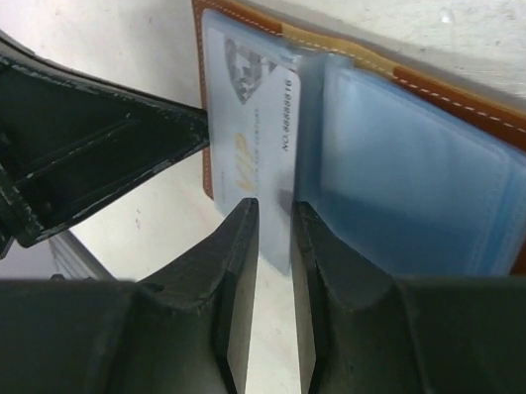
Against the card holder seen at (459,186), is the white VIP card seen at (252,79) positioned right or left in this shot? Answer in JSON.
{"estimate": "left"}
would the gripper's fingertips end up beyond the white VIP card seen at (252,79) after going 2 cm forward? Answer in JSON.
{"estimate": false}
To bring the card holder seen at (459,186) over to the white VIP card seen at (252,79), does the robot need to move it down or up in the image? Answer in JSON.
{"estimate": "up"}
